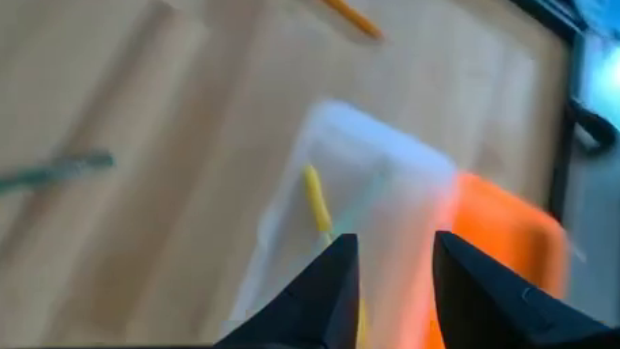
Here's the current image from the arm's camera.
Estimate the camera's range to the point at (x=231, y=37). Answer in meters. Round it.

0.36 m.

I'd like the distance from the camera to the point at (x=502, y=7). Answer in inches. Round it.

19 in.

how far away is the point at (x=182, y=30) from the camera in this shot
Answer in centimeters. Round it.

35 cm.

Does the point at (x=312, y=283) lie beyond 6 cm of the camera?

Yes.

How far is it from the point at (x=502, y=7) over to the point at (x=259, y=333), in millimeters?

524 mm.

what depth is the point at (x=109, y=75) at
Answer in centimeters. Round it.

32 cm.

